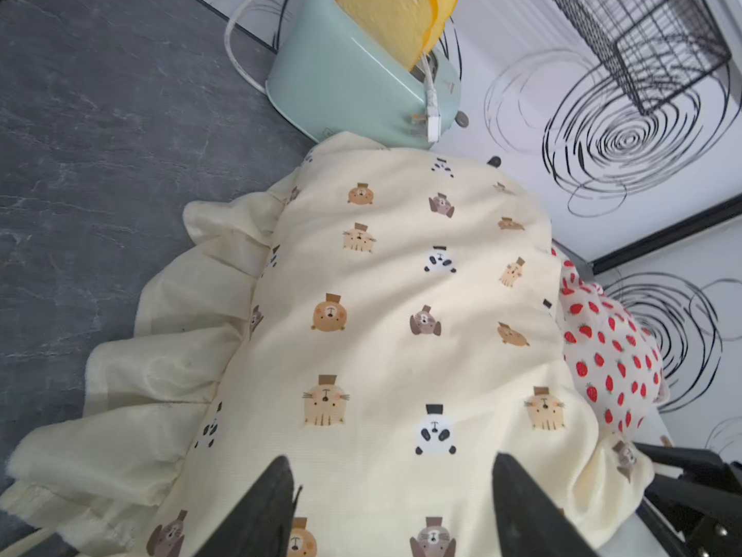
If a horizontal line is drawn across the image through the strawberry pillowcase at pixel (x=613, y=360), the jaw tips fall below it.
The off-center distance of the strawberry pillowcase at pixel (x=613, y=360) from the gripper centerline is 0.279 m right.
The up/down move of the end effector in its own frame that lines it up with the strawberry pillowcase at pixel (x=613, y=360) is 0.207 m down.
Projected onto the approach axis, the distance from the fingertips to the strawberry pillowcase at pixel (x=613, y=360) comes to 0.275 m.
